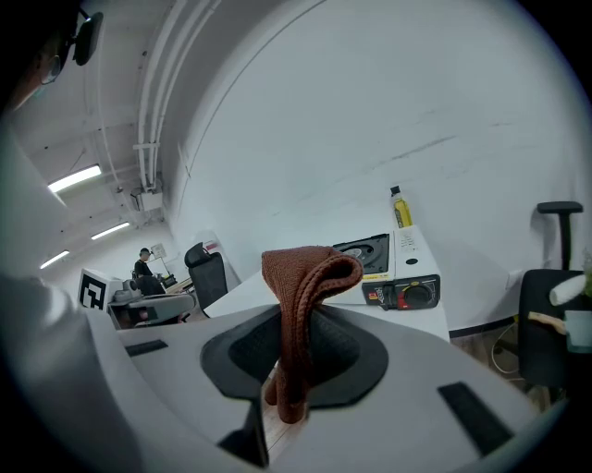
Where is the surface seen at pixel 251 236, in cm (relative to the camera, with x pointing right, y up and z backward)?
(-38.9, -0.2, -116.3)

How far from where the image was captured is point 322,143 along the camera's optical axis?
1.920 ft

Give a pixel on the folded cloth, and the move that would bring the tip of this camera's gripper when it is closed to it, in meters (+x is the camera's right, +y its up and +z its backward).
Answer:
[302, 309], offset (0.011, 0.005, 0.023)

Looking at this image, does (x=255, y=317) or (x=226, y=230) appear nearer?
(x=255, y=317)

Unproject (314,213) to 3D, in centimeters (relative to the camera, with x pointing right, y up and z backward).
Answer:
(9.6, 12.0, -74.9)

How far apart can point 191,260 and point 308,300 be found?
4.584 ft

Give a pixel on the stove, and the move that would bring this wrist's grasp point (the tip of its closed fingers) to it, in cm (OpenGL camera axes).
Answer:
[397,269], offset (19.6, -1.0, -11.8)

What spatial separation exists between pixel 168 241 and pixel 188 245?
212.0cm

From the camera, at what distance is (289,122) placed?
0.63 m

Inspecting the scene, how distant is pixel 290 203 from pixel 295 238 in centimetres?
22.6

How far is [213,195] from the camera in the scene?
4.375 feet

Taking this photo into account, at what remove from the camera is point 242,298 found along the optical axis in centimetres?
60.8

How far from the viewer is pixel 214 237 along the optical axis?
1.63 meters

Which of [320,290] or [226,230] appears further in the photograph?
[226,230]

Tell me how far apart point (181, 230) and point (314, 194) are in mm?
3580

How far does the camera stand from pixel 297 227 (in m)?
0.85

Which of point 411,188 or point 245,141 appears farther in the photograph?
point 245,141

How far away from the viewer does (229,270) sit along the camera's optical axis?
163.7cm

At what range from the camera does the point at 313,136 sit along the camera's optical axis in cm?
59.3
